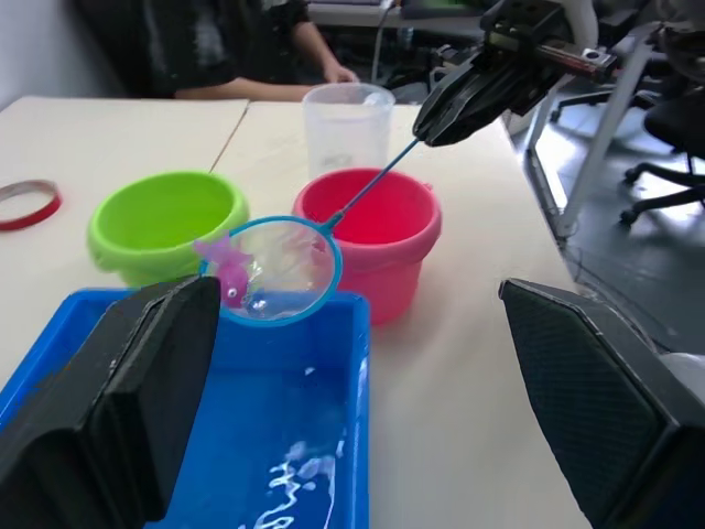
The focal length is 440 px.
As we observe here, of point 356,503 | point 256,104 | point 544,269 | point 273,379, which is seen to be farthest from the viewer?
point 256,104

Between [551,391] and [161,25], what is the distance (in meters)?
0.96

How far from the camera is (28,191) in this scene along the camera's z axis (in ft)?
1.70

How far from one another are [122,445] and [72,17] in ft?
3.65

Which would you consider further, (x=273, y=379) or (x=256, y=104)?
(x=256, y=104)

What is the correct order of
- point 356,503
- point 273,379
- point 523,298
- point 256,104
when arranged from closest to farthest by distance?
point 523,298 → point 356,503 → point 273,379 → point 256,104

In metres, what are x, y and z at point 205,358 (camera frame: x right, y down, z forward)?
(-0.029, 0.018, 0.086)

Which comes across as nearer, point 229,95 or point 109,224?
point 109,224

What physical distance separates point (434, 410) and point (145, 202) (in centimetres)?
28.1

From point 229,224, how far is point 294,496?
17.3 cm

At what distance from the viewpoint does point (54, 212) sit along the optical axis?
483 mm

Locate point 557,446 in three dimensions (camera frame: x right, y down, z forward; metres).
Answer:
(0.037, 0.032, 0.076)

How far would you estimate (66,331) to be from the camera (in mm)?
264

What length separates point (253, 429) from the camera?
26.8 centimetres

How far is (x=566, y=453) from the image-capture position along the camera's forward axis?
0.240 ft

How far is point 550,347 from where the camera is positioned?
0.08 metres

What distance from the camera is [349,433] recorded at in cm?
20.8

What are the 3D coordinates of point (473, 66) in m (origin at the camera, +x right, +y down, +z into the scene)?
(0.072, -0.118, 0.255)

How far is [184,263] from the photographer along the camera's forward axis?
11.57 inches

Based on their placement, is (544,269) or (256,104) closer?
(544,269)

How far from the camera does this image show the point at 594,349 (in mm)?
66

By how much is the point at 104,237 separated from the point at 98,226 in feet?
0.04

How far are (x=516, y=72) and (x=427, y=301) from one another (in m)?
0.19
